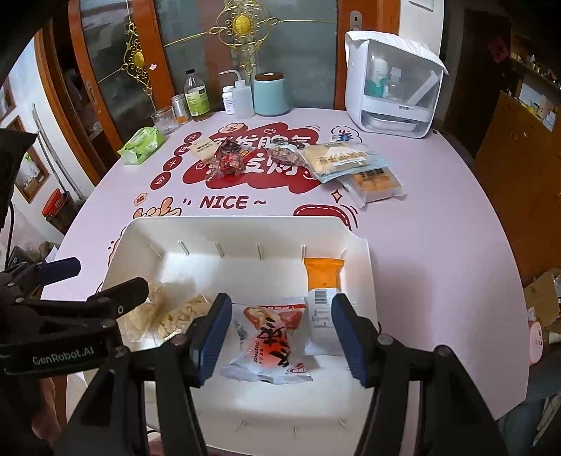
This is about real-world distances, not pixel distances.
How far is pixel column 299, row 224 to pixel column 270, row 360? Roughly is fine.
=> 150 millimetres
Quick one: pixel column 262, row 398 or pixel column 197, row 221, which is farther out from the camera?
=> Pixel column 197, row 221
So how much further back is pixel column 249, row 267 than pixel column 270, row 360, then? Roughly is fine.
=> 117 millimetres
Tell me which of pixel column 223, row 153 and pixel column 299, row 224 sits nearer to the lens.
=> Pixel column 299, row 224
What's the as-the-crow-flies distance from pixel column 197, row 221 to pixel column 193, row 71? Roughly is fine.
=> 589 millimetres
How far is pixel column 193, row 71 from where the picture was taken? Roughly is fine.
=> 477 millimetres
